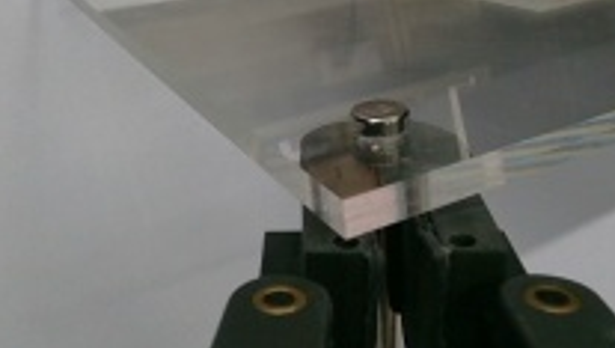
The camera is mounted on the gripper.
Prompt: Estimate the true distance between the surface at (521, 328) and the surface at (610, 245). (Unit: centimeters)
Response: 14.6 cm

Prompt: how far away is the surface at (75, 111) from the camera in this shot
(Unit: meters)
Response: 0.213 m

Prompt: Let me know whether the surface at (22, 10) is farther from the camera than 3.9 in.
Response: yes

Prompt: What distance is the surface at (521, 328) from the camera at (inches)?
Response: 2.7 in

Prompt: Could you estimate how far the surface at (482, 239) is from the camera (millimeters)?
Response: 79 mm

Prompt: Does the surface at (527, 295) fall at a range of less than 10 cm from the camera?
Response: yes

